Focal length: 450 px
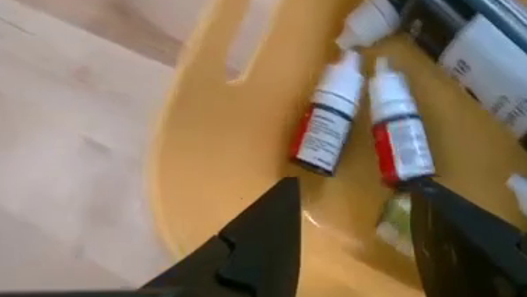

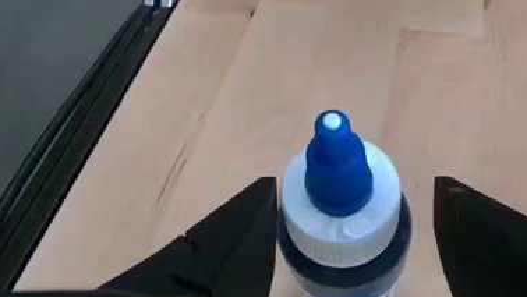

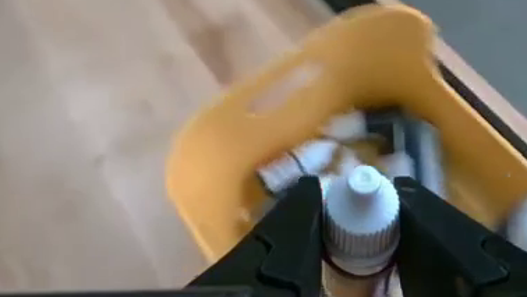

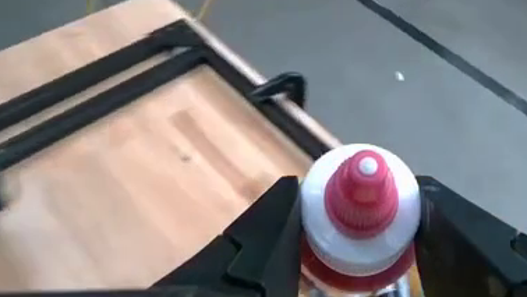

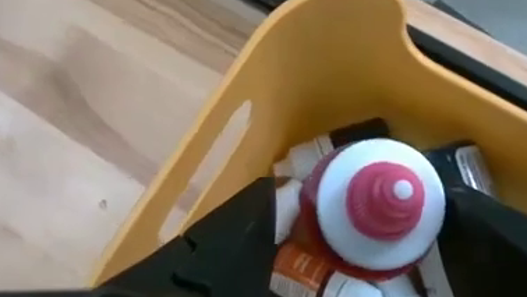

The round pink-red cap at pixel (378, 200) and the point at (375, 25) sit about 3 in from each other.
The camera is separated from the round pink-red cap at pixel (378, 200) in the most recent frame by 4 in.
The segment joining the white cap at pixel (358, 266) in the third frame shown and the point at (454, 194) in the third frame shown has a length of 7 in.
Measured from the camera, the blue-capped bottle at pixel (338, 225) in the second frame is 4 in away.
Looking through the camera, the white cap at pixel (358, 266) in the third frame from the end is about 4 in away.
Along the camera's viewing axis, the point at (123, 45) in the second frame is 11 in out.
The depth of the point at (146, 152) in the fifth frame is 8 in.
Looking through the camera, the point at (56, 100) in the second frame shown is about 54 in away.
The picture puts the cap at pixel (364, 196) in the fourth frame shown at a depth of 3 in.
